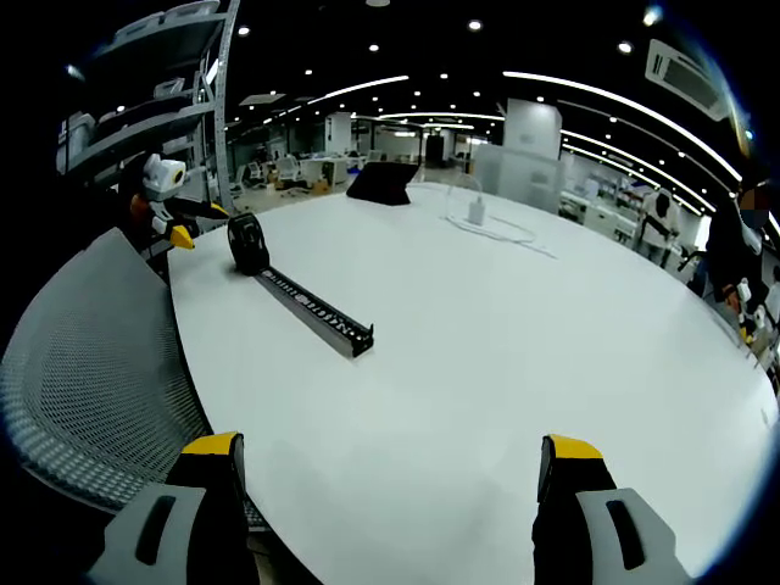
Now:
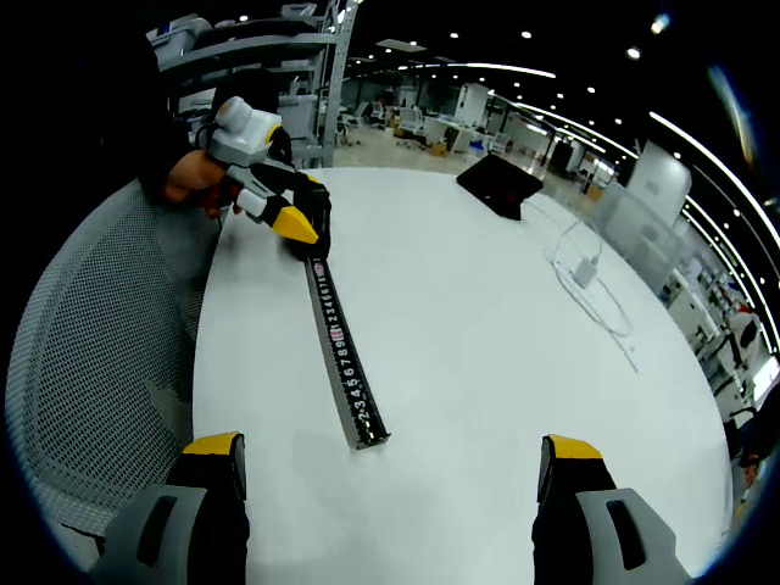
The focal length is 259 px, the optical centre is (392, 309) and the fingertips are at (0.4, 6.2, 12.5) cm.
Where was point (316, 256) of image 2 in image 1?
[260, 267]
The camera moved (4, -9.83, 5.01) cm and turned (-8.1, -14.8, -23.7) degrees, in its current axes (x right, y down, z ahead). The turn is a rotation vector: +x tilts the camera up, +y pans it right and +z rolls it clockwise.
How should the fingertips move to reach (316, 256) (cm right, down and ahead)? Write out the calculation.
Match in image 1: (260, 267)
Lens distortion: too large to triangulate
Depth: about 30.1 cm
Right of the camera: about -9.3 cm
Down from the camera: about -6.5 cm
Offset = (right, down, depth) - fingertips = (-9.3, -6.5, 30.1) - (0.4, 6.2, 12.5) = (-9.7, -12.7, 17.6) cm
Would the fingertips close on that exact spot? no
